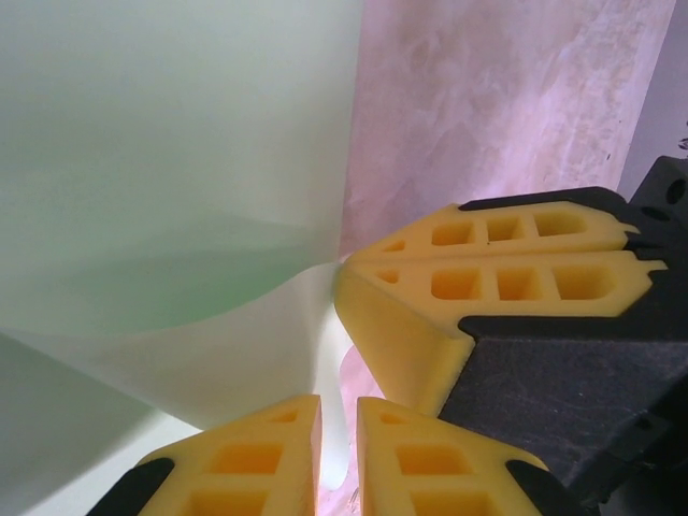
Input: What depth would a depth sensor at the camera report for the spot at (251, 459), in centimeters? Leave out the unit.
Output: 7.2
Input: Between the spot at (506, 167) and the spot at (168, 196), what's closest to the camera?
Output: spot at (168, 196)
Input: Can you measure the spot at (119, 303) to the spot at (506, 167), in centimeters? Leave out the unit.
Output: 18.2
Input: How much distance separates the camera from the spot at (618, 416), in centimeters? Leave out the unit.
Output: 7.7
